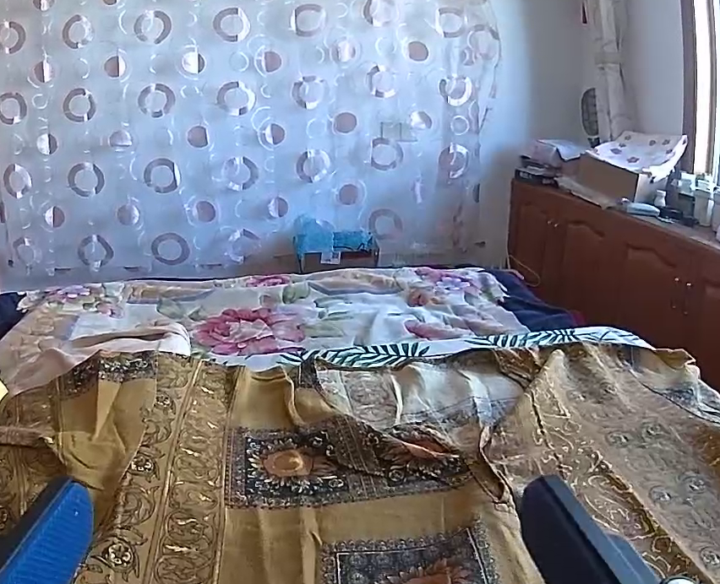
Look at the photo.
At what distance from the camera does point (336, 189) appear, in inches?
Measured from the camera, point (336, 189) is 83.8 inches away.

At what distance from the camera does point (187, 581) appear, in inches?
Measured from the camera, point (187, 581) is 9.0 inches away.

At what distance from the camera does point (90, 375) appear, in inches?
Measured from the camera, point (90, 375) is 14.0 inches away.

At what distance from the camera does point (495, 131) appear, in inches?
Measured from the camera, point (495, 131) is 88.2 inches away.

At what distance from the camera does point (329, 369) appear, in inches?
Measured from the camera, point (329, 369) is 18.5 inches away.

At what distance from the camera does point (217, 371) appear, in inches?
Measured from the camera, point (217, 371) is 16.6 inches away.

